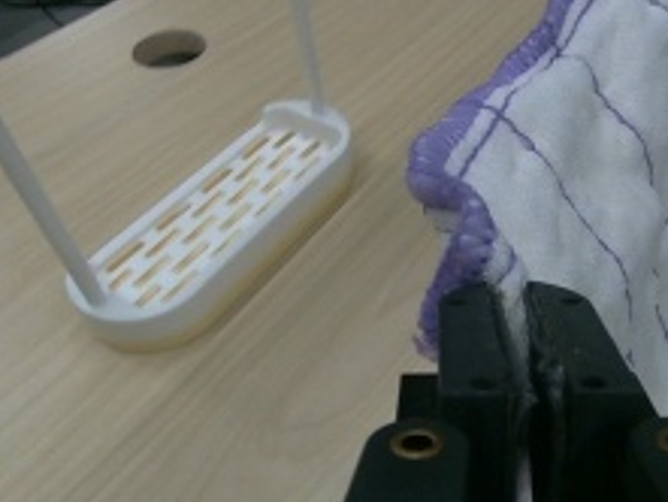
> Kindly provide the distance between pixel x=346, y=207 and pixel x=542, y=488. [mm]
283 millimeters
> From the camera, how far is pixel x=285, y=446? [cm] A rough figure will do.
27 centimeters
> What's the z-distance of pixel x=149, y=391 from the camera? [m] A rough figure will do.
0.29 meters
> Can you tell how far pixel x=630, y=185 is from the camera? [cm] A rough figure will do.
17 centimeters
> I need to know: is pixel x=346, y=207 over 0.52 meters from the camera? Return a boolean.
false
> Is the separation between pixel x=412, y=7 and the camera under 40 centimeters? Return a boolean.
false
